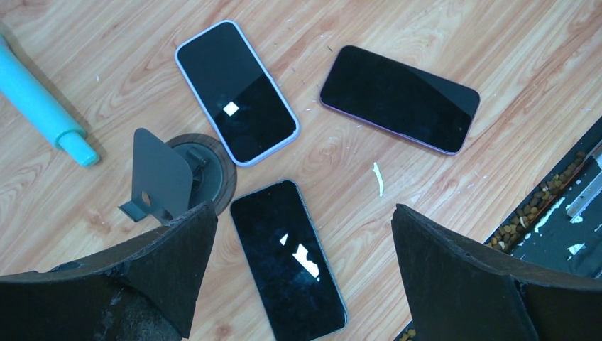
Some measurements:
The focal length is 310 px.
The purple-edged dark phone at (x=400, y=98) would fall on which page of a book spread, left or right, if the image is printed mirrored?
Left.
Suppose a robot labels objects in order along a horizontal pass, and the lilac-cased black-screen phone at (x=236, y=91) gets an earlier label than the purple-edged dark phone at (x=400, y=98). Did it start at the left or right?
Left.
